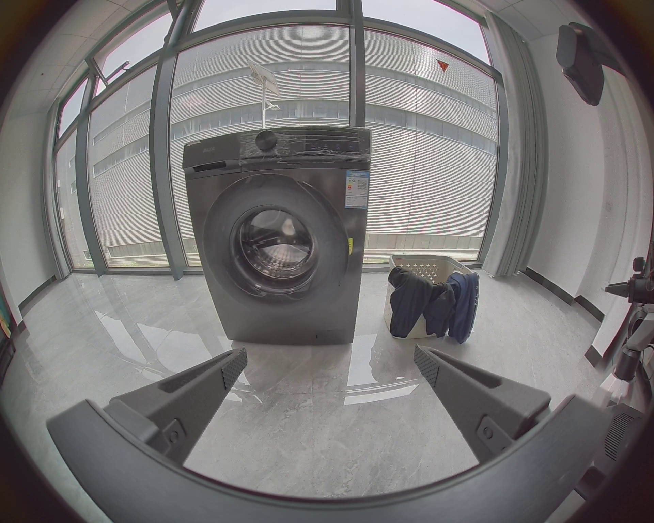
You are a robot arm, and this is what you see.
Between the spot at 249,343 and the spot at 356,395, the more distant from the lens is the spot at 249,343.
Between the spot at 424,120 and the spot at 371,367, the more distant from the lens is the spot at 424,120.
Between the spot at 360,309 and the spot at 471,320, the more distant from the lens is the spot at 360,309.
The picture puts the spot at 337,162 at a depth of 18 inches.
